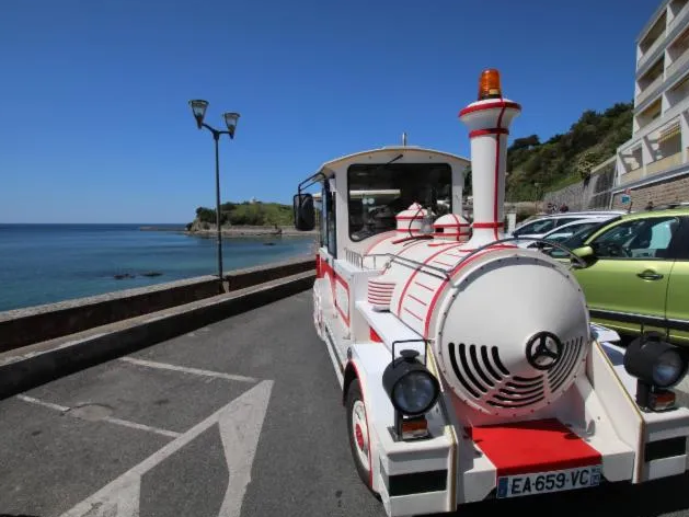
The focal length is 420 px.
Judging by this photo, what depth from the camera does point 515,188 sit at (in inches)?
2381

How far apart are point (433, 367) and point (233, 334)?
5.04 metres

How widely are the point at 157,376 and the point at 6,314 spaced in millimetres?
2320

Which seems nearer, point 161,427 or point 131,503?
point 131,503

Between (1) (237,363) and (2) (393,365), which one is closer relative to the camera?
(2) (393,365)

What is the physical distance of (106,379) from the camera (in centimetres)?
498

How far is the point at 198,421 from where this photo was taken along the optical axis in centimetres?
393

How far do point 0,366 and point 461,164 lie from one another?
555 centimetres

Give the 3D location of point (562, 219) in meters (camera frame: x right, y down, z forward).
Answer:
(6.87, -1.23, 13.16)

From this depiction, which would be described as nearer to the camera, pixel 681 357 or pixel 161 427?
pixel 681 357

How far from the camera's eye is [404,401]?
2133 millimetres

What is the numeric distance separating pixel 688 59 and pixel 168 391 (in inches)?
1303

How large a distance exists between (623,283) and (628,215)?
3.14ft

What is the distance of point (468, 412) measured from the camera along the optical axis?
107 inches

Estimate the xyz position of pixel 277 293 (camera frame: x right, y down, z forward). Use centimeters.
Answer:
(-156, 81, 993)

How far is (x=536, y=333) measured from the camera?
2.47 metres

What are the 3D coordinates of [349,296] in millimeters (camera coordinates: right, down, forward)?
(56, 366, 4094)

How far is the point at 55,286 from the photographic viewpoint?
30.5 m

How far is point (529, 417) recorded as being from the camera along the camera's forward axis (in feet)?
9.15

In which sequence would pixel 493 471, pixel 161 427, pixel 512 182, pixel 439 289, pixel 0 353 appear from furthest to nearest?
pixel 512 182 > pixel 0 353 > pixel 161 427 > pixel 439 289 > pixel 493 471

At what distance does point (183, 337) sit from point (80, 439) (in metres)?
3.20

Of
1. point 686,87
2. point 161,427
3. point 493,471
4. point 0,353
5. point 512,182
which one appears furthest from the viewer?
point 512,182

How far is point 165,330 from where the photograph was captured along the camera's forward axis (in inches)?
261
